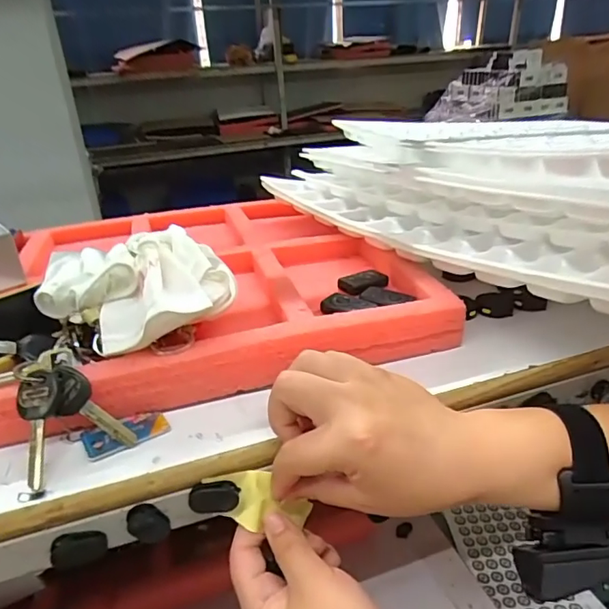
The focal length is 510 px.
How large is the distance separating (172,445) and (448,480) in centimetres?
16.3

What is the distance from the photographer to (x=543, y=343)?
15.60 inches

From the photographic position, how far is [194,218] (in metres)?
0.625

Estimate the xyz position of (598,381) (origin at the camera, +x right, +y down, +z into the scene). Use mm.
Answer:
(222, 58, 386)

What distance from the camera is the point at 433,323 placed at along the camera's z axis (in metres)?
0.369

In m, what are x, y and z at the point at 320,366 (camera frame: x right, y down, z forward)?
(0.009, 0.037, 0.300)

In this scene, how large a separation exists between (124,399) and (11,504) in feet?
0.268

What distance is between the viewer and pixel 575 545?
29.9 cm

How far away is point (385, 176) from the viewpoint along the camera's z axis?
0.481m

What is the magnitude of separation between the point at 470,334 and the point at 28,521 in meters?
0.331

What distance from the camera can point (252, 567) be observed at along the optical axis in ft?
0.995

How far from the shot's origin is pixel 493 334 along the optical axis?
41.5cm

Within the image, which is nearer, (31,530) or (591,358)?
(31,530)

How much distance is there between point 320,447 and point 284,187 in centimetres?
40.6

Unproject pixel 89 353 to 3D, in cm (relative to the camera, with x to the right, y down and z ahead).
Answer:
(-14.3, 3.3, 34.0)

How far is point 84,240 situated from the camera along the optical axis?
1.955ft

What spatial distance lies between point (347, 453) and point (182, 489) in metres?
0.104

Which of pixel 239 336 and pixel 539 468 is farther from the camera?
pixel 239 336

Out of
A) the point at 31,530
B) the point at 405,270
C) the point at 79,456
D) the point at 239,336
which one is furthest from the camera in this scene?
the point at 405,270

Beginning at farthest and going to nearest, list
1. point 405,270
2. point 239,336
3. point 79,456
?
point 405,270 → point 239,336 → point 79,456

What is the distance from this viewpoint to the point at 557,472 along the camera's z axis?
28.5 cm

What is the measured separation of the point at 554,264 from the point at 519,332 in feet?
0.212

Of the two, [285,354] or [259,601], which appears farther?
[285,354]
